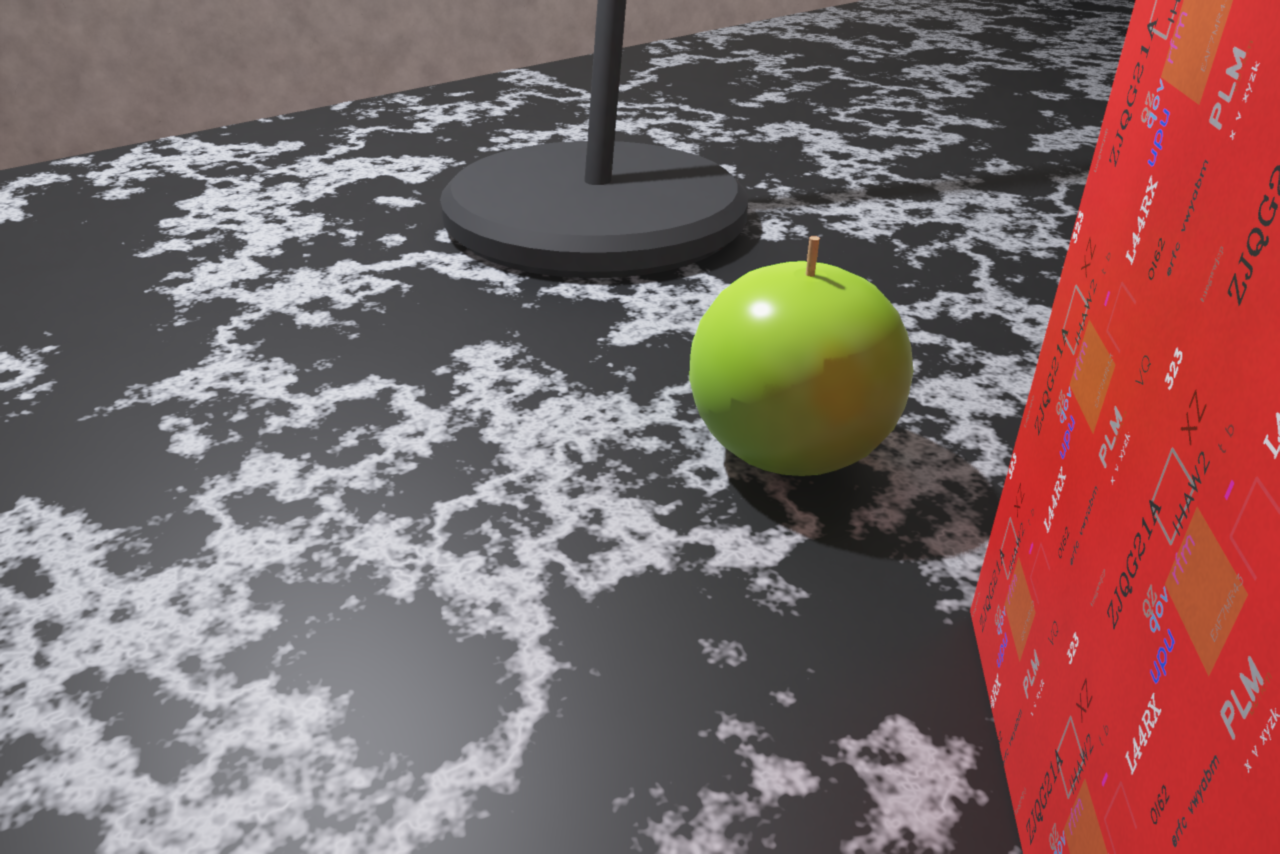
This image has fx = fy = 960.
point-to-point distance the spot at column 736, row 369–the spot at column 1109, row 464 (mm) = 109
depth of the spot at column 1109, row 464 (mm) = 148
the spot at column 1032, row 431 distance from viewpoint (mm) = 189
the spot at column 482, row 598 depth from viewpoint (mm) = 228
